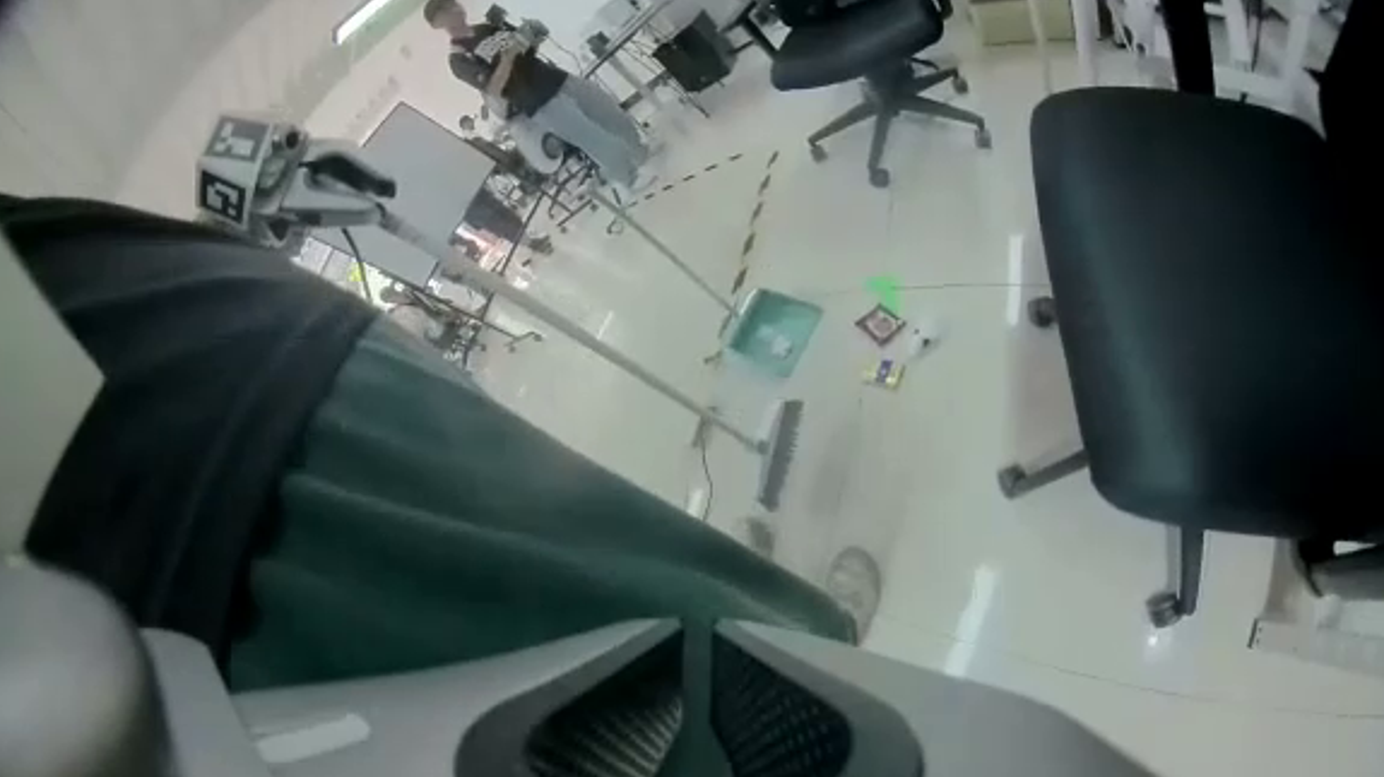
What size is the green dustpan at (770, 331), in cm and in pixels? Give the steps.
Physical span: about 23.4 cm
Edges: (754, 364), (788, 297)
Span in pixels = sqrt((788 - 754)^2 + (364 - 297)^2) = 75 px
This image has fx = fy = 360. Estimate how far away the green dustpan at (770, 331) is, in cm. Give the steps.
Depth = focal length * physical span / span in pixels = 360 * 23.4 / 75 = 112.3 cm
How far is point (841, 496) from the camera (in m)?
0.824
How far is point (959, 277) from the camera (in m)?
0.754
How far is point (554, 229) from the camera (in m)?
3.147
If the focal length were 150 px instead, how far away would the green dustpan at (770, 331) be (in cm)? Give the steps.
Depth = focal length * physical span / span in pixels = 150 * 23.4 / 75 = 46.8 cm
